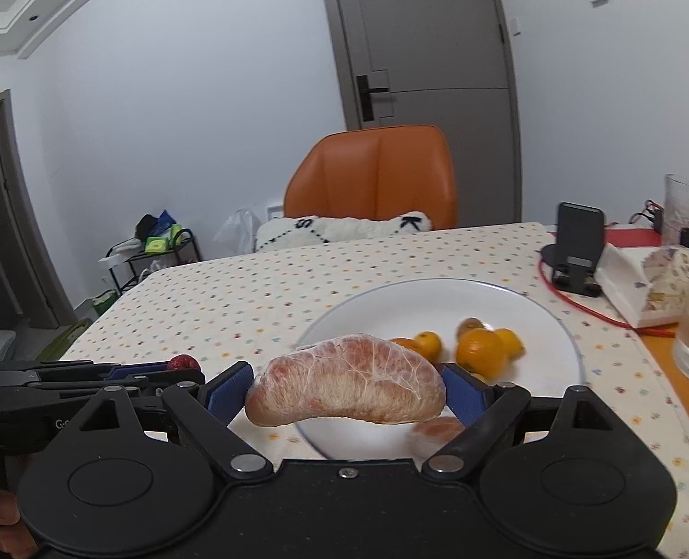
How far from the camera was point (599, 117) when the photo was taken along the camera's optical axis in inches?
29.95

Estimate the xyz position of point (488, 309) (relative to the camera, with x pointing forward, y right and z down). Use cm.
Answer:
(26.8, 12.3, 2.6)

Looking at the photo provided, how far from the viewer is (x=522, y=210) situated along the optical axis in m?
1.607

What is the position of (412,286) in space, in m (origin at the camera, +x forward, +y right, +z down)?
(0.302, 0.062, 0.007)

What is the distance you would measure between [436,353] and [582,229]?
248mm

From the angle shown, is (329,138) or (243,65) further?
(243,65)

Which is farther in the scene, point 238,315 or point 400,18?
point 400,18

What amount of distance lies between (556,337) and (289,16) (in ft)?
5.892

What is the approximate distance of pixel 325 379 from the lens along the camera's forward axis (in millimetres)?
123

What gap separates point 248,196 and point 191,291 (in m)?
1.414

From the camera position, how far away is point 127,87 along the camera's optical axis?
147.3cm

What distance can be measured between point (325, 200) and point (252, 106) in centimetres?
104.4

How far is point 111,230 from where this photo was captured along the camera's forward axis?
1925 mm

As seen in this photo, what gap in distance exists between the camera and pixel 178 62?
141.5 cm

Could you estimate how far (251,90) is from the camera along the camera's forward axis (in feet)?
4.908

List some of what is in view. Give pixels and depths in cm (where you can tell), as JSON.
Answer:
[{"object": "phone stand", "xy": [578, 245], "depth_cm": 31.6}, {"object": "large peeled pomelo segment", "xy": [347, 380], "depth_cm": 12.3}, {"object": "tissue pack", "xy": [641, 281]}]

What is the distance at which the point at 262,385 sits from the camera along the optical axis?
0.122 metres

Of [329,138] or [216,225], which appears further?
[216,225]
